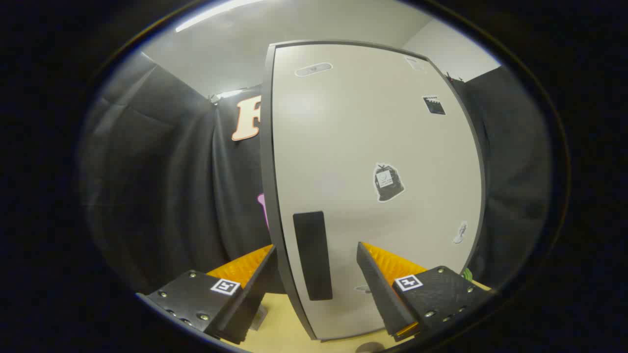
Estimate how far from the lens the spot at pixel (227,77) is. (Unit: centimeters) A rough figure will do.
~82 cm
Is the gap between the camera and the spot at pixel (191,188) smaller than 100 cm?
yes
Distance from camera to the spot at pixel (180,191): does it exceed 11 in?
yes
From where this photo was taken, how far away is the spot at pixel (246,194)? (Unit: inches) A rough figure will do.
~30 in
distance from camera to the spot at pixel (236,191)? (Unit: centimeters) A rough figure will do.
~75 cm
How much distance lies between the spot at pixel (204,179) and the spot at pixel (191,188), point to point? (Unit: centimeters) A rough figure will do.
~11 cm
